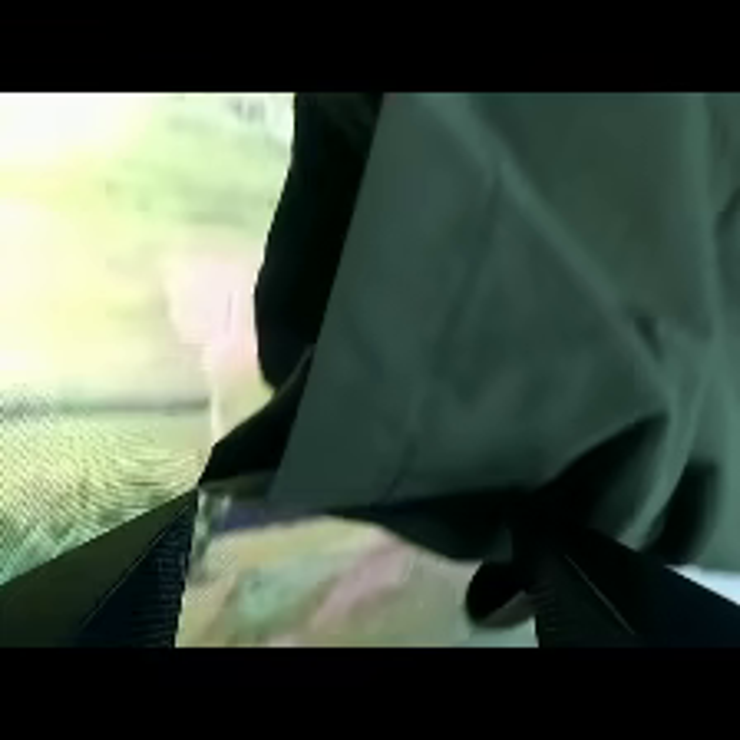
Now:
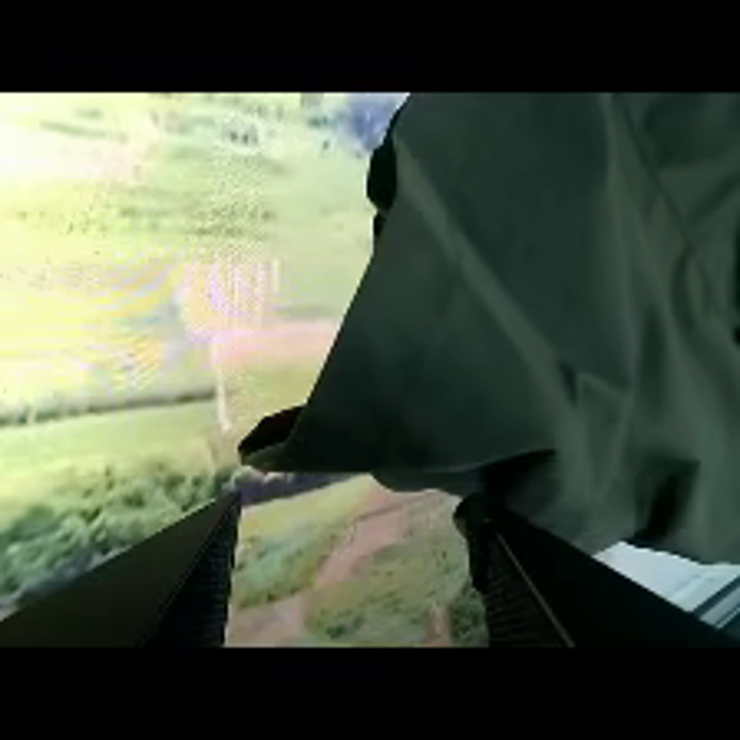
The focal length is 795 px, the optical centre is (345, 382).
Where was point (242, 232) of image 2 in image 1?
moved
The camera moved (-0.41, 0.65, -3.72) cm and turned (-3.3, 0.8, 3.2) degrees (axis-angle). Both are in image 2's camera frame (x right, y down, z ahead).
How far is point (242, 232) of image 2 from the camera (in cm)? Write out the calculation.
Same point in image 1: it moved, so can't triangulate
Depth ~ 20.4 cm
